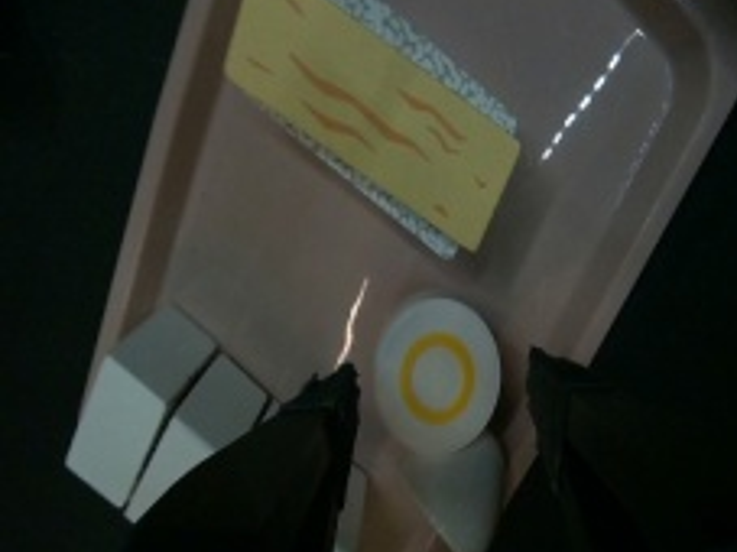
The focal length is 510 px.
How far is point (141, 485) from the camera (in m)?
0.161
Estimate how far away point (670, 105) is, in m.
0.160
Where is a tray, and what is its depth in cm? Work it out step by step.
Position in the image: (615, 47)
Edges: (168, 87), (605, 329)
Apparent size = √((605 − 168)² + (329 − 87)²) = 500 px
True size ≈ 15.0 cm
Depth = focal length × true size / apparent size = 510 × 15.0 / 500 = 15.3 cm
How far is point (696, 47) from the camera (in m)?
0.148
